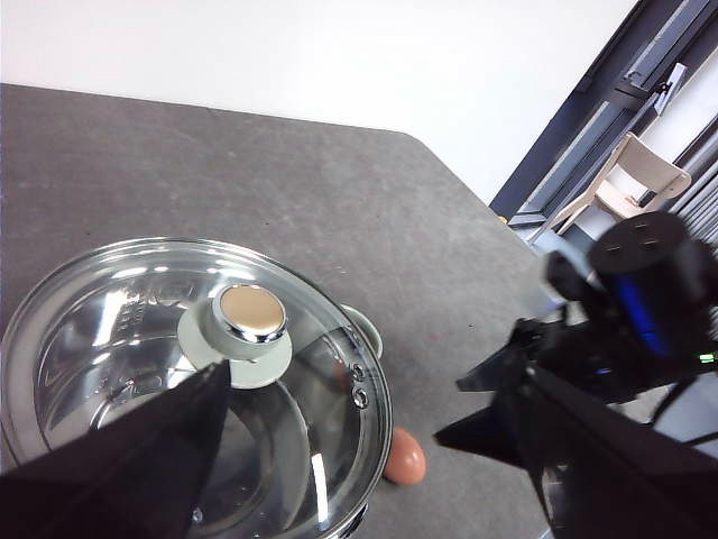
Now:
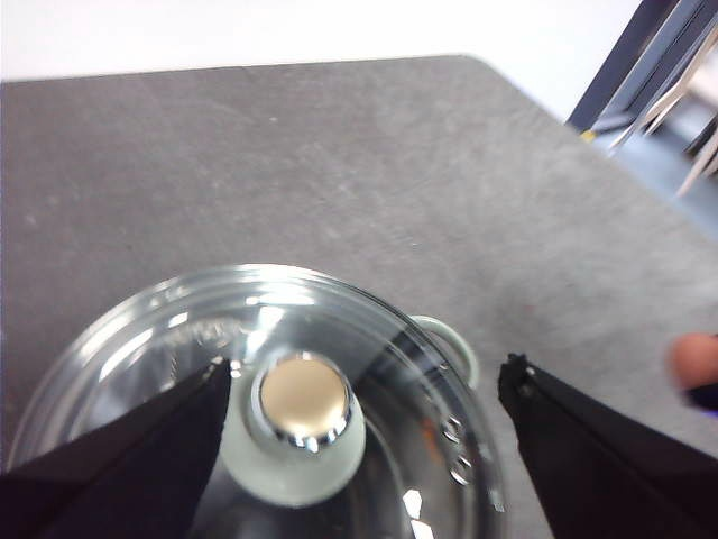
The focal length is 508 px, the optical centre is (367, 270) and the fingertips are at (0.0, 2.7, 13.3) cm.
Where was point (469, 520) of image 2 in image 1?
[362, 432]
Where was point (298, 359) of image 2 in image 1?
[250, 287]
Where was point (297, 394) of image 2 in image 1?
[247, 309]
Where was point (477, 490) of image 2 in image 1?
[371, 411]
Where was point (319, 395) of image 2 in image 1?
[262, 314]
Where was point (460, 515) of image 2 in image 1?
[356, 430]
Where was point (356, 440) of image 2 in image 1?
[283, 357]
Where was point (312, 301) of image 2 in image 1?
[255, 277]
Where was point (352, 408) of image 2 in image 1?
[284, 332]
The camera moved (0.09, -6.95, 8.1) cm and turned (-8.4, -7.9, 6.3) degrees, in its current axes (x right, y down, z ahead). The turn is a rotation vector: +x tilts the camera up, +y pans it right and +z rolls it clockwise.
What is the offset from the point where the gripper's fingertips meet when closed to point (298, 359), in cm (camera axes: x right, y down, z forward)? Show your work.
In image 1: (250, 287)
Lens distortion: small
With the camera's turn undone = (250, 287) rotated by (8.4, 7.9, -6.3) degrees = (320, 221)
Shift in y = 221 - 359 = -138 px
Pixels from centre = 221 - 270 = -49 px
Depth = (focal length * move down - pixels from centre * move ahead) / shift = (508 * (-6.95) - (-49) * 8.1) / (-138) = (-3530.6 - (-396.9)) / (-138) = -3133.7 / (-138) = 22.7 cm
Right of the camera = (x - centre x) * depth / focal length = (298 - 367) * 22.7 / 508 = -3.1 cm
Down from the camera = (y - centre y) * depth / focal length = (359 - 270) * 22.7 / 508 = 4.0 cm
From the fingertips = (right, down, depth) - fingertips = (-3.1, 4.0, 22.7) - (0.0, 2.7, 13.3) = (-3.1, 1.3, 9.4) cm
Between the fingers? no
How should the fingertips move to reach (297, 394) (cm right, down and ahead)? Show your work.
In image 1: (247, 309)
Lens distortion: small
With the camera's turn undone = (247, 309) rotated by (8.4, 7.9, -6.3) degrees = (320, 243)
Shift in y = 243 - 394 = -151 px
Pixels from centre = 243 - 270 = -27 px
Depth = (focal length * move down - pixels from centre * move ahead) / shift = (508 * (-6.95) - (-27) * 8.1) / (-151) = (-3530.6 - (-218.7)) / (-151) = -3311.9 / (-151) = 21.9 cm
Right of the camera = (x - centre x) * depth / focal length = (297 - 367) * 21.9 / 508 = -3.0 cm
Down from the camera = (y - centre y) * depth / focal length = (394 - 270) * 21.9 / 508 = 5.3 cm
From the fingertips = (right, down, depth) - fingertips = (-3.0, 5.3, 21.9) - (0.0, 2.7, 13.3) = (-3.0, 2.6, 8.6) cm
Between the fingers? no
